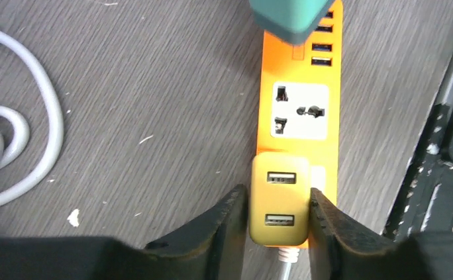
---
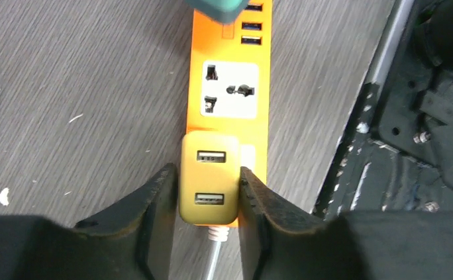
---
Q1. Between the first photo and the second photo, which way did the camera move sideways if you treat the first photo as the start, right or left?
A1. right

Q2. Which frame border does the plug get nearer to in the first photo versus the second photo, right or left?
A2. right

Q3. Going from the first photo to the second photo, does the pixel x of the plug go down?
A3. yes

